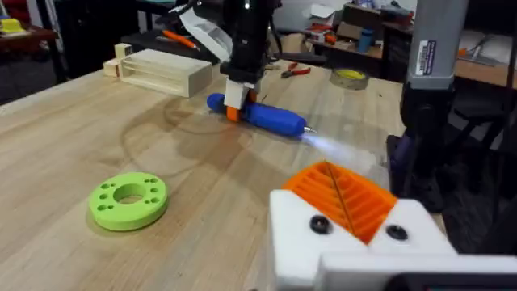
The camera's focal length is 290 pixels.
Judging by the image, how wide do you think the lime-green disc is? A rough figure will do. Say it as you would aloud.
eighty-six millimetres
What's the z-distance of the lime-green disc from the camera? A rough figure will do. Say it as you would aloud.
three hundred seventy-four millimetres
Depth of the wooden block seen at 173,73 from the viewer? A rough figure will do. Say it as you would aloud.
six hundred fifty-seven millimetres
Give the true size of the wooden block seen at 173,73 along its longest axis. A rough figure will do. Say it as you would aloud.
two hundred twelve millimetres
